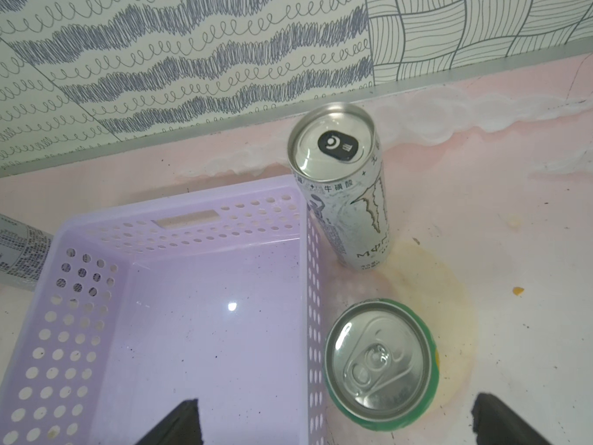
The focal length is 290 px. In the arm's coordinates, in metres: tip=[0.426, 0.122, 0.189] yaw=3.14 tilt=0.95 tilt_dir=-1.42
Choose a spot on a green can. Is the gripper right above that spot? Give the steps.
Green can: at (380, 354)
Spot straight below the gripper: (359, 411)
Gap right in the image ≈ 0.012 m
Gap up in the image ≈ 0.024 m
Image right, in the arm's axes = (cos(yaw), sin(yaw)) = (cos(3.14), sin(3.14)) = (-1.000, 0.002)
Image up, in the arm's axes = (-sin(yaw), cos(yaw)) = (-0.002, -1.000)
Move = gap right × image right + gap up × image up = 0.012 × (-1.000, 0.002) + 0.024 × (-0.002, -1.000) = (-0.012, -0.024) m
Target = tip + move = (0.426, 0.122) + (-0.012, -0.024) = (0.414, 0.098) m
Length of the move = √((-0.012)² + (-0.024)²) = 0.027 m
Lined up (within 0.02 m)? 0.027 ≥ 0.02, so no
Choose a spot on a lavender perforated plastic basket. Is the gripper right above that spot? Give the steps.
Lavender perforated plastic basket: at (174, 310)
Spot straight below the gripper: (359, 411)
Gap right in the image ≈ -0.213 m
Gap up in the image ≈ 0.087 m
Image right, in the arm's axes = (cos(yaw), sin(yaw)) = (cos(3.14), sin(3.14)) = (-1.000, 0.002)
Image up, in the arm's axes = (-sin(yaw), cos(yaw)) = (-0.002, -1.000)
Move = gap right × image right + gap up × image up = -0.213 × (-1.000, 0.002) + 0.087 × (-0.002, -1.000) = (0.213, -0.087) m
Target = tip + move = (0.426, 0.122) + (0.213, -0.087) = (0.639, 0.035) m
Length of the move = √(0.213² + (-0.087)²) = 0.230 m
Lined up (within 0.02 m)? 0.230 ≥ 0.02, so no
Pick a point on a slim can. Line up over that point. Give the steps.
Slim can: at (334, 154)
Spot straight below the gripper: (359, 411)
Gap right in the image ≈ -0.005 m
Gap up in the image ≈ 0.122 m
Image right, in the arm's axes = (cos(yaw), sin(yaw)) = (cos(3.14), sin(3.14)) = (-1.000, 0.002)
Image up, in the arm's axes = (-sin(yaw), cos(yaw)) = (-0.002, -1.000)
Move = gap right × image right + gap up × image up = -0.005 × (-1.000, 0.002) + 0.122 × (-0.002, -1.000) = (0.005, -0.122) m
Target = tip + move = (0.426, 0.122) + (0.005, -0.122) = (0.431, 0.000) m
Length of the move = √(0.005² + (-0.122)²) = 0.122 m
Already lined up (within 0.02 m)? 0.122 ≥ 0.02, so no
